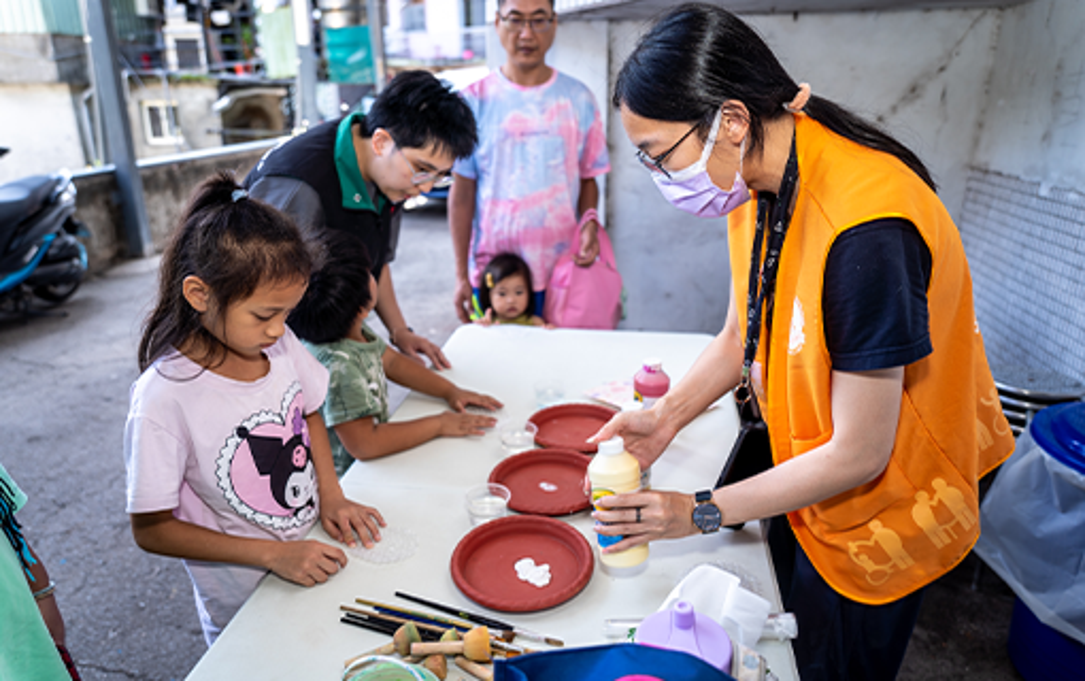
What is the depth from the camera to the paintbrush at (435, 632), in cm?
114.4
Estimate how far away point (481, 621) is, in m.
1.17
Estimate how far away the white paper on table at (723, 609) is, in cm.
111.6
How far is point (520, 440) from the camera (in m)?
1.76
